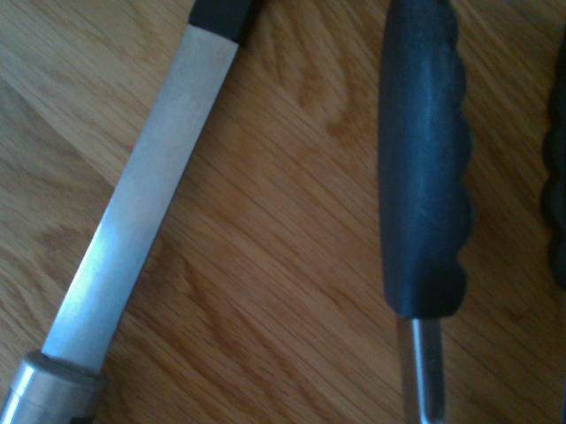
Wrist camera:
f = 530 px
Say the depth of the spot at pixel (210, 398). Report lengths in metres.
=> 0.144 metres
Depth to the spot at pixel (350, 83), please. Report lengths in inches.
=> 5.5 inches
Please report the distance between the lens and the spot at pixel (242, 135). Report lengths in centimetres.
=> 14.0 centimetres
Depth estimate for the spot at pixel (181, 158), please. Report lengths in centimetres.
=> 13.1 centimetres
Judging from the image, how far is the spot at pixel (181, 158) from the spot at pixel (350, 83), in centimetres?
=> 4.8 centimetres
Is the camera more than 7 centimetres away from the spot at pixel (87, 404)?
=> yes
